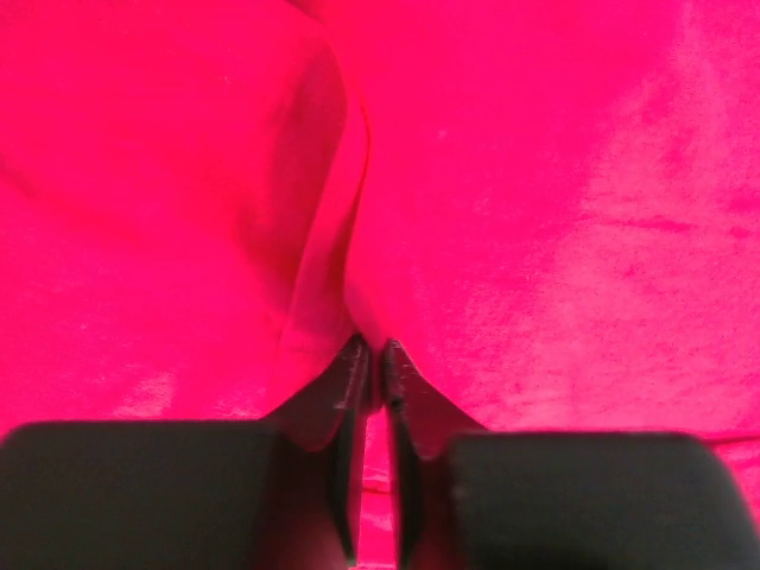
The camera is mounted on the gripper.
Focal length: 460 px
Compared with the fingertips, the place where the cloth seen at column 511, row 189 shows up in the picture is higher.
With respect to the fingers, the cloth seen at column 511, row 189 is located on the right.
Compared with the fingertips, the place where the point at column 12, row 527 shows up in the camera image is lower.
